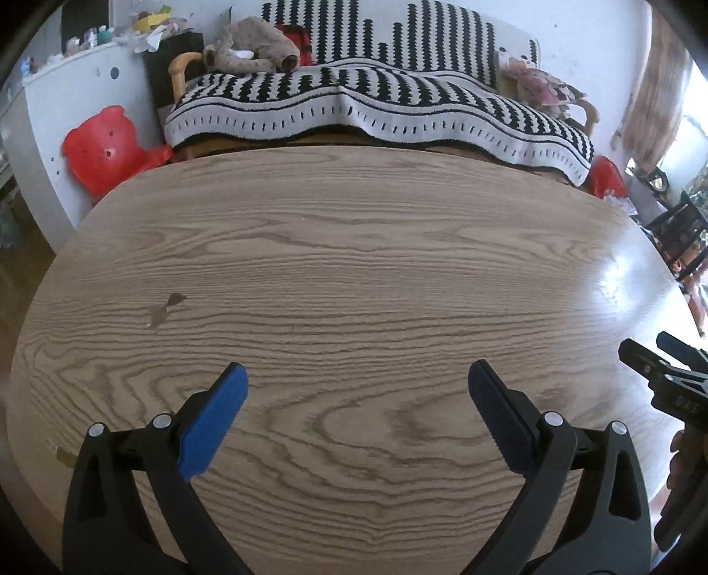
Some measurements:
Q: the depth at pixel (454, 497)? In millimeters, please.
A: 122 millimeters
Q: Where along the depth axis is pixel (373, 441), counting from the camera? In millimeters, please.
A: 146 millimeters
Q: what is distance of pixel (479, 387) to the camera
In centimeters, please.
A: 9.6 centimeters
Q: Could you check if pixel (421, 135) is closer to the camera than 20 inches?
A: no
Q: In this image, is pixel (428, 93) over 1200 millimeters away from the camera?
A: no
